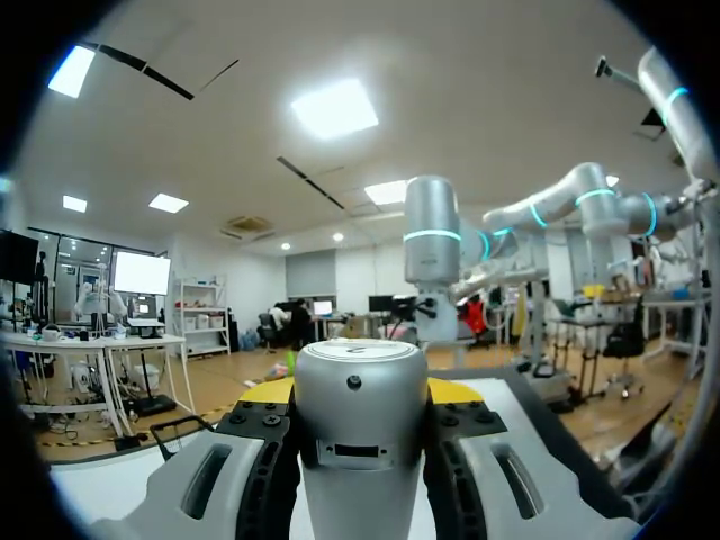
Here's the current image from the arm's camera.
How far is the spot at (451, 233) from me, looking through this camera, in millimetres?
362 millimetres
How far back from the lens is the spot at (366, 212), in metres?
4.077 metres
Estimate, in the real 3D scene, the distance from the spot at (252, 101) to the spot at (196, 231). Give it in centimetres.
359.4 centimetres
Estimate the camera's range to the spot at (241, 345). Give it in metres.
4.765 metres
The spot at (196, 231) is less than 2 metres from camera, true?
no
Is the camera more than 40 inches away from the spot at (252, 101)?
yes
